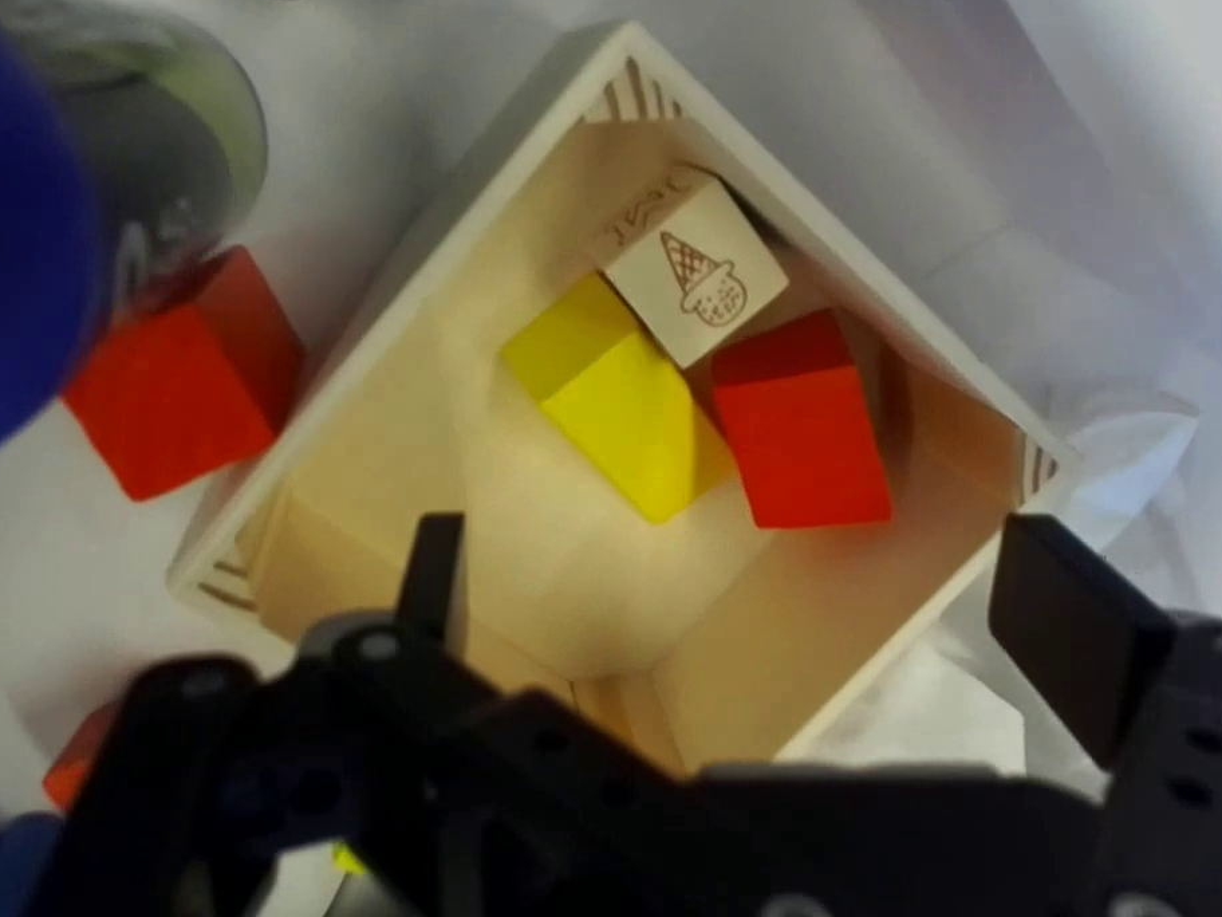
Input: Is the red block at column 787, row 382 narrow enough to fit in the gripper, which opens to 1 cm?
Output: no
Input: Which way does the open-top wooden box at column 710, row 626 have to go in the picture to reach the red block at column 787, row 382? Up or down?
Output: up
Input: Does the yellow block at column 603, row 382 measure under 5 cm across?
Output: yes
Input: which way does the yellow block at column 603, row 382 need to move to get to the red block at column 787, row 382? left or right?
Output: right
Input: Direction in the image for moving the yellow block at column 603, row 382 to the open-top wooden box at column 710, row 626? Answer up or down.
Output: down
